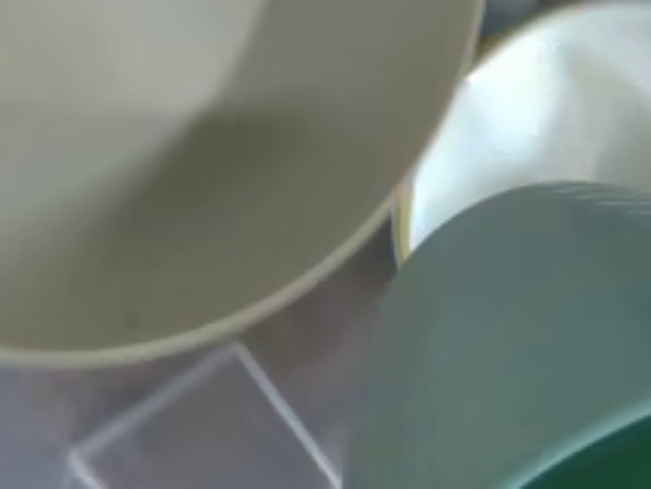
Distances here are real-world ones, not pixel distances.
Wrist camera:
What is the distance between the point at (252, 77) and the point at (96, 310), measured point to point? Answer: around 7.9 centimetres
From this vantage point, how far off is the point at (35, 346)? Answer: around 24.7 centimetres
what is distance of the point at (96, 310) to the camera Answer: around 26.3 centimetres
I want to know how far the point at (120, 10) is from the camera. Answer: around 27.7 centimetres
Along the viewing direction, how far away is the point at (252, 77)? Answer: around 28.6 centimetres
Work out how far the point at (19, 414) is from the camera's viewpoint. Answer: around 33.2 centimetres
Find the depth of the point at (35, 466). Answer: around 33.8 centimetres
